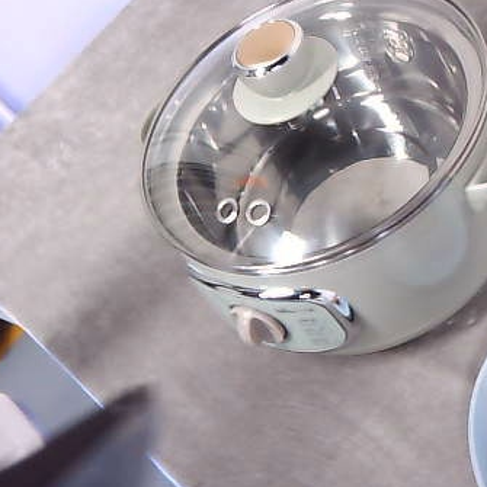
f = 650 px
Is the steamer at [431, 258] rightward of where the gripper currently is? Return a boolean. True
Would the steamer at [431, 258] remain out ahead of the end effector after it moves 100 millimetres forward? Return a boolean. True
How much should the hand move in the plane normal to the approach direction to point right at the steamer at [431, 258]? Right: 63 millimetres, then down: 61 millimetres
